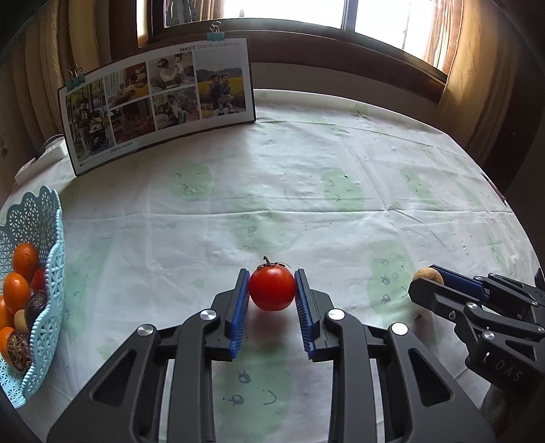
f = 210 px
- The small red tomato located at x=271, y=286 — how wide is it in reality in cm?
- 2.7 centimetres
- Tell which is farther away: the clipped photo board or the small red tomato located at x=271, y=286.
- the clipped photo board
